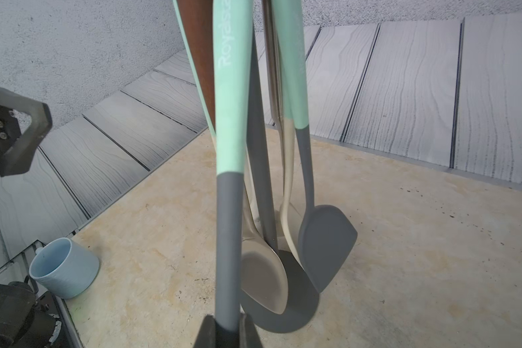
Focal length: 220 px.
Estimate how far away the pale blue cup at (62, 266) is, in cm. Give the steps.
Real span ≈ 12.9 cm
Endpoints: (37, 249), (89, 284)
Span in pixels = √((89 − 37)² + (284 − 249)²) = 63 px
Depth = focal length × real span / span in pixels = 220 × 12.9 / 63 = 45.0 cm
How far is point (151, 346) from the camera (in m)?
0.39
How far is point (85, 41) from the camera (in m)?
0.60
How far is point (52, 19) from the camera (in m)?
0.55
